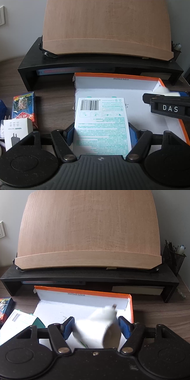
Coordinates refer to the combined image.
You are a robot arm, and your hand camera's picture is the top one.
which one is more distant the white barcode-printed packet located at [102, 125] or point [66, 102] Point [66, 102].
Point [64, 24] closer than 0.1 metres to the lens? no
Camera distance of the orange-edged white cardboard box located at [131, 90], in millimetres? 280 millimetres.
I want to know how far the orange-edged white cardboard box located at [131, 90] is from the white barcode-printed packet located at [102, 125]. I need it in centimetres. Straight line: 18.4 centimetres.
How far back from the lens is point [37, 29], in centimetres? Looks like 30.9 centimetres.
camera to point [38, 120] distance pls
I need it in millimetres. I'd say 206 millimetres.
